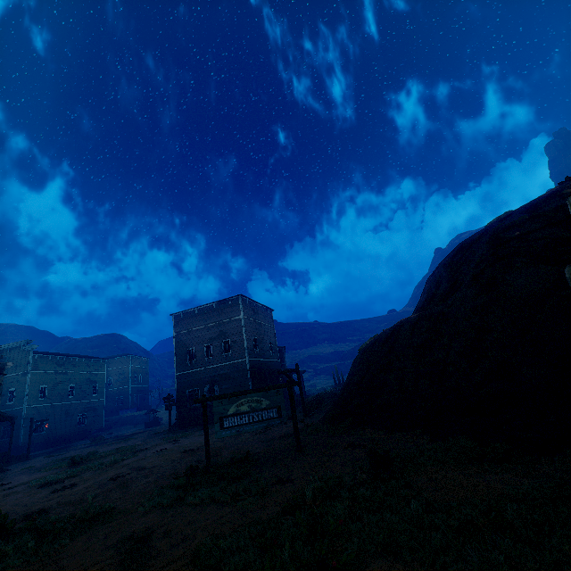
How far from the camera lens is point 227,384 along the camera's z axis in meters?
25.9

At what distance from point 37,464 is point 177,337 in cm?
1327

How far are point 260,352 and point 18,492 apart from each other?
1950cm

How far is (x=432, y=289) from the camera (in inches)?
537

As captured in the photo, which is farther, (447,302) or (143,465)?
(143,465)

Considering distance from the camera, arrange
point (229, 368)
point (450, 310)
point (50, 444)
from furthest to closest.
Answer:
point (50, 444)
point (229, 368)
point (450, 310)

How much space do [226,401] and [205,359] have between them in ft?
62.6

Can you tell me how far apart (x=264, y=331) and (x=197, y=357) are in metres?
7.42

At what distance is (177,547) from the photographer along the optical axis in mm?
4559

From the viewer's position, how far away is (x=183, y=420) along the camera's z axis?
26.6m

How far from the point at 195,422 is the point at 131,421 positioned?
30.3 metres

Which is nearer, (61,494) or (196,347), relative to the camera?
(61,494)

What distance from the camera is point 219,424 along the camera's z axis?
9156mm

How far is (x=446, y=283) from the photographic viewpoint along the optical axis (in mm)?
12094

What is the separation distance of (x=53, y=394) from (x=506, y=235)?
48564 mm

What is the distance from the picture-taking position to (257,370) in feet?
82.4

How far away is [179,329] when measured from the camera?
96.2 ft

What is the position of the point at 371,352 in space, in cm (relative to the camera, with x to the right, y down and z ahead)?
(379, 296, 1256)

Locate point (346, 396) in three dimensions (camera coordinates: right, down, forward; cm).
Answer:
(266, 483, 1241)

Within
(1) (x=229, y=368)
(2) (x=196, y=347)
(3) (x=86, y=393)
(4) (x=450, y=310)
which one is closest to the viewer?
(4) (x=450, y=310)

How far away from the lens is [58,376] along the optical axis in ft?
124

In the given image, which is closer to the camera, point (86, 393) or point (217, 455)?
point (217, 455)

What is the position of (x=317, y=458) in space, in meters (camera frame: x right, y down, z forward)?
(0.90, 4.92, 8.13)
